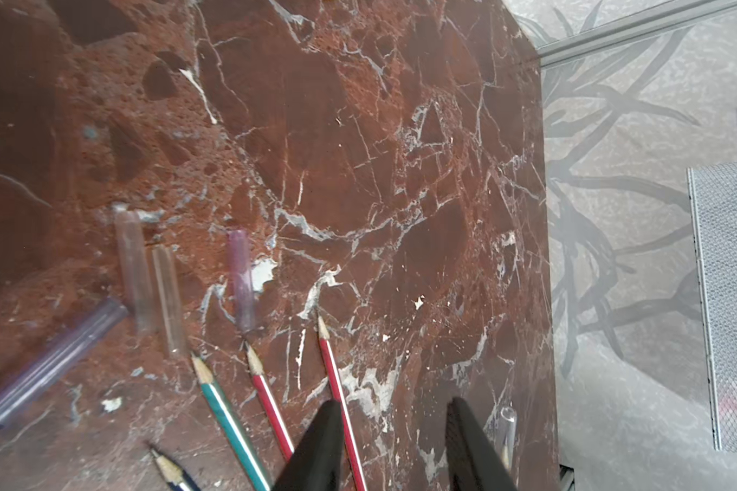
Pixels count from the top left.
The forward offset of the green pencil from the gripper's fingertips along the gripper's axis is 5.2 cm.
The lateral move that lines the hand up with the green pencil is 8.0 cm to the left.
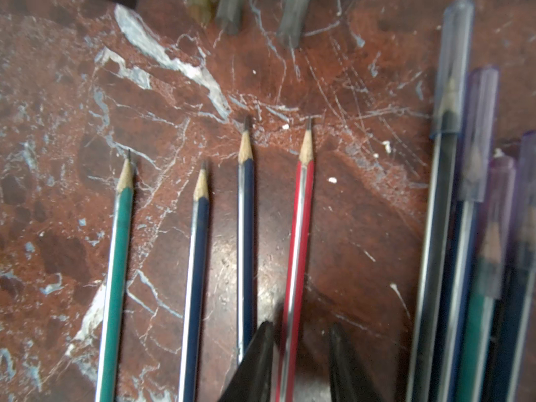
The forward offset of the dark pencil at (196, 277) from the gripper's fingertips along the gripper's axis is 1.5 cm.
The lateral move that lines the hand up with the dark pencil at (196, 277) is 4.8 cm to the left.
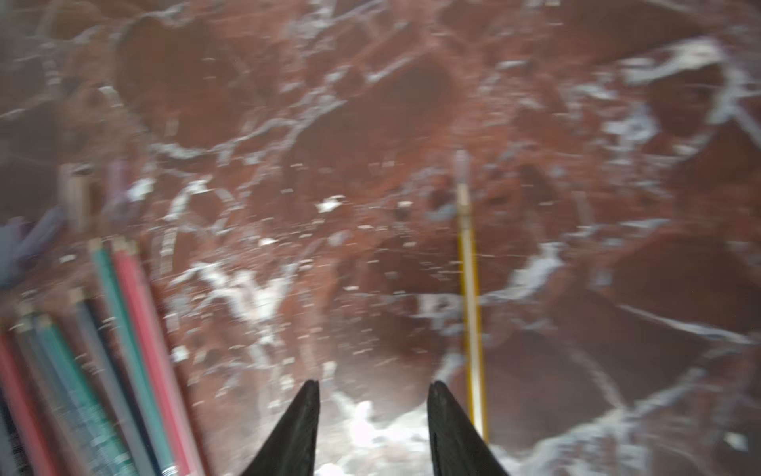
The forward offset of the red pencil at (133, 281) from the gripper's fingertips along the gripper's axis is 10.2 cm.
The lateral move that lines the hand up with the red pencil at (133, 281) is 18.0 cm to the left.
